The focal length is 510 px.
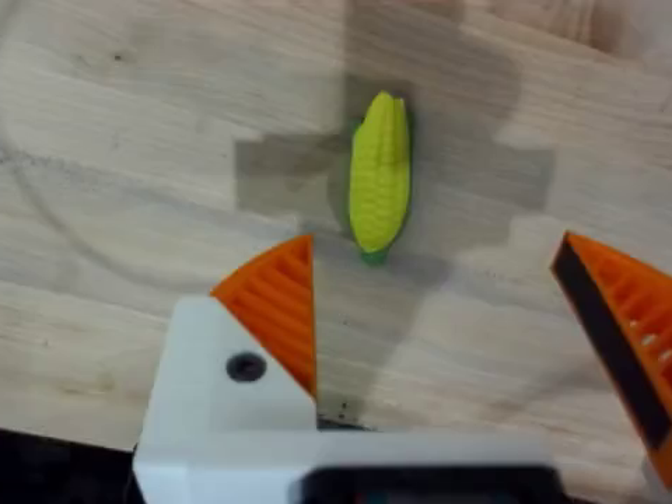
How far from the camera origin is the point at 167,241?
0.998 ft

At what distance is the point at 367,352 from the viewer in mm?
342

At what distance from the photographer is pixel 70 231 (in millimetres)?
298

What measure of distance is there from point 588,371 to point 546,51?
0.215 meters

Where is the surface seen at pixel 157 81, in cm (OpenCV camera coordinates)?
(-9.7, -9.2, 27.4)

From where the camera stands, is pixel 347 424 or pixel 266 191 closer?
pixel 266 191

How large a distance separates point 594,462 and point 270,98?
1.153 ft

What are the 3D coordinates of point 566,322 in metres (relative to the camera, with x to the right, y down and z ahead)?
(0.152, 0.047, 0.344)

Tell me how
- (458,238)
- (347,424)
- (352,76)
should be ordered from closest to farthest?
(352,76), (458,238), (347,424)

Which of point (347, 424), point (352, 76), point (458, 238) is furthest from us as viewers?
point (347, 424)

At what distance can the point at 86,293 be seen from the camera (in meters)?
0.312

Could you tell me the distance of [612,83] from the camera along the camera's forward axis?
293 millimetres

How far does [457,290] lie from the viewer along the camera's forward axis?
330 mm

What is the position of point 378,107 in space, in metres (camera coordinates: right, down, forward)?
(0.022, -0.076, 0.268)

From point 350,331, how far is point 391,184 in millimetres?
107

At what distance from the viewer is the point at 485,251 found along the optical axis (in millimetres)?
322

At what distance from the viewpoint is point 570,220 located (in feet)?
1.046

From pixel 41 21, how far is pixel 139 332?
18.6cm

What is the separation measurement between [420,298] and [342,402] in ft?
0.308

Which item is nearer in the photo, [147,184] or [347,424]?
[147,184]

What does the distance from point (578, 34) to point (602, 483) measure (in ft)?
1.067

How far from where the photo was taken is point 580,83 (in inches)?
11.47

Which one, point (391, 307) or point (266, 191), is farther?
point (391, 307)
